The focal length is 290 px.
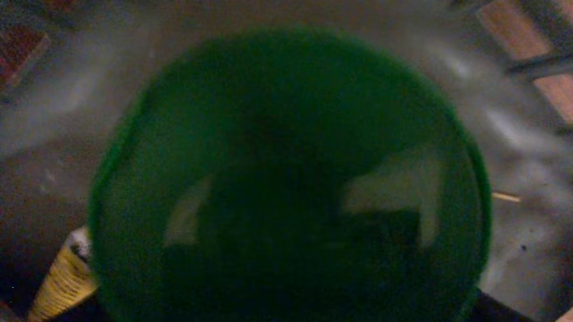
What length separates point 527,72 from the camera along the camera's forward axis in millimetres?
111

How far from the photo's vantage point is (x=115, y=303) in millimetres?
65

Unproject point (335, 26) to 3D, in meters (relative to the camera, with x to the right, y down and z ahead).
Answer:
(0.020, -0.056, 0.120)

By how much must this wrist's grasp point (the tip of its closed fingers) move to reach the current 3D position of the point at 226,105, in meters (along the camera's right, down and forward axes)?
(-0.023, -0.055, 0.017)

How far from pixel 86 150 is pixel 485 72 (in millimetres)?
173

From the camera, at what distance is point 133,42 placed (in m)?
0.118

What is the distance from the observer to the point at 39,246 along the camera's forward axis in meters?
0.129

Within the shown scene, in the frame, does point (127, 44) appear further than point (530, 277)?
No

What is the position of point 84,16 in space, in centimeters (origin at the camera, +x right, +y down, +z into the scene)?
(-7.5, -5.4, 10.7)

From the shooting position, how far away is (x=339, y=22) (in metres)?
0.119

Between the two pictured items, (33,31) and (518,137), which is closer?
(33,31)

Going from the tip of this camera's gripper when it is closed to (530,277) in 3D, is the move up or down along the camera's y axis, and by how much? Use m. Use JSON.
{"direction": "down", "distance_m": 0.022}

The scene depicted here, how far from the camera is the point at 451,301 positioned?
6.7cm

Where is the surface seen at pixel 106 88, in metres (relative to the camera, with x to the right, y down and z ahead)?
(-0.076, -0.031, 0.121)

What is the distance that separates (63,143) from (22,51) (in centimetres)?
3.7

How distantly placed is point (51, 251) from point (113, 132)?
62 mm

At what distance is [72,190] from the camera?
0.414 ft

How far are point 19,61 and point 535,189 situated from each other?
0.220 m

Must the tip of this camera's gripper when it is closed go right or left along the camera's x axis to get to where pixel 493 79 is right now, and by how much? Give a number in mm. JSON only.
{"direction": "right", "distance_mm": 87}

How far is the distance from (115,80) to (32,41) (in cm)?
2.8

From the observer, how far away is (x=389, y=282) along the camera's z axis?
8.6cm

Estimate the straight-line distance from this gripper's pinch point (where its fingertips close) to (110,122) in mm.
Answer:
95

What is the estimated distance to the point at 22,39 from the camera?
100 millimetres

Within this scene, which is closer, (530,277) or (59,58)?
(59,58)
